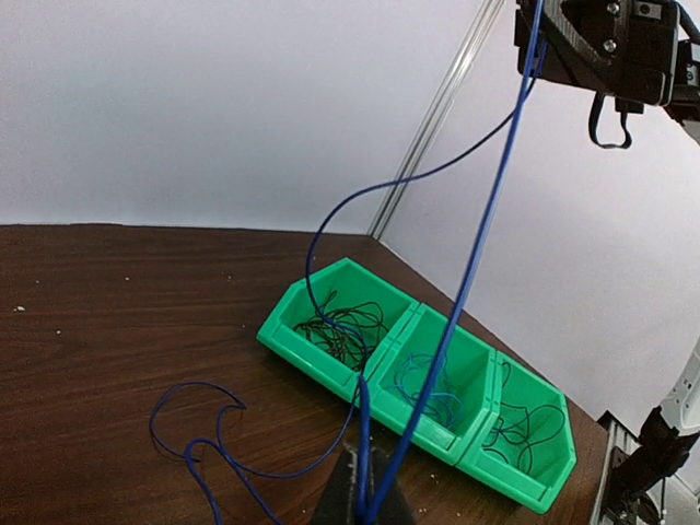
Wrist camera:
I want to know how far pixel [249, 191] is from the camera. 63.2 centimetres.
I want to know how far pixel [256, 296] is from the camera. 47.4 centimetres.
I want to know how far pixel [645, 345] is from the camera. 55.7 centimetres.
I want to know how far pixel [206, 166] is from the camera. 54.4 centimetres.
